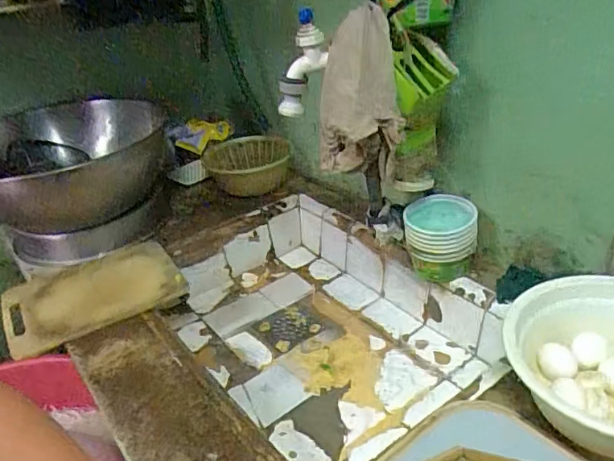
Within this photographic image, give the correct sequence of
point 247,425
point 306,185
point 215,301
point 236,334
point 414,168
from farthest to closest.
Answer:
point 306,185, point 215,301, point 236,334, point 414,168, point 247,425

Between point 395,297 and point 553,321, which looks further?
point 395,297

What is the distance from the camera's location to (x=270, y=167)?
1103 mm

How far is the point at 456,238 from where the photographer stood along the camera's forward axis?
2.608 ft

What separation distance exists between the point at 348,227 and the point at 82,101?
590mm

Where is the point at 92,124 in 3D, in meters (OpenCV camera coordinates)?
(-0.438, -0.215, 1.082)

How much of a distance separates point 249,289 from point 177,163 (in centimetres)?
36.9

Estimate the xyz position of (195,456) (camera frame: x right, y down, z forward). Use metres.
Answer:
(-0.129, 0.262, 0.601)

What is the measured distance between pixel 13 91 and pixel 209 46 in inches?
15.05

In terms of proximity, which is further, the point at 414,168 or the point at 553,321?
the point at 414,168

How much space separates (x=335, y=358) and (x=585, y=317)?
389 mm

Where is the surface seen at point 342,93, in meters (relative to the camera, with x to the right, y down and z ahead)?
(0.046, -0.178, 0.678)

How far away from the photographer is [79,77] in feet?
3.40

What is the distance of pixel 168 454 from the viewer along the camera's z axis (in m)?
0.61

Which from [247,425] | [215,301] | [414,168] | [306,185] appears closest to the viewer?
[247,425]

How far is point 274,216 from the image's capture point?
1.10m

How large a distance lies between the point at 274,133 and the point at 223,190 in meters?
0.17

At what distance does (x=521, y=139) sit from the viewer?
2.619ft

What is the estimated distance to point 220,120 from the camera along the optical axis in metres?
1.21

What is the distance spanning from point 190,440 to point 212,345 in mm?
306

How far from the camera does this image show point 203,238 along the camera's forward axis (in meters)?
1.04

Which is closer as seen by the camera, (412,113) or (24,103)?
(412,113)

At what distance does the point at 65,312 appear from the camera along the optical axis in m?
0.85
